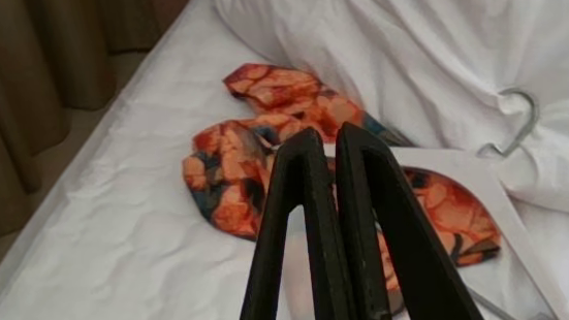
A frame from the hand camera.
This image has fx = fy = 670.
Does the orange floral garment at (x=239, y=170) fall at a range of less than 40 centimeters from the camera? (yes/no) no
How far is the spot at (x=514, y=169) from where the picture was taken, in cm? 78.0 centimeters
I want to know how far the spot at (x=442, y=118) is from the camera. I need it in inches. 32.3 inches
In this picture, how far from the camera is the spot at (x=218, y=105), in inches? 39.3 inches
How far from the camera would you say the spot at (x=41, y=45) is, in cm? 180.2 centimeters
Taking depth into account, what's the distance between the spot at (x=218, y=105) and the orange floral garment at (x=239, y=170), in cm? 19.7 centimeters
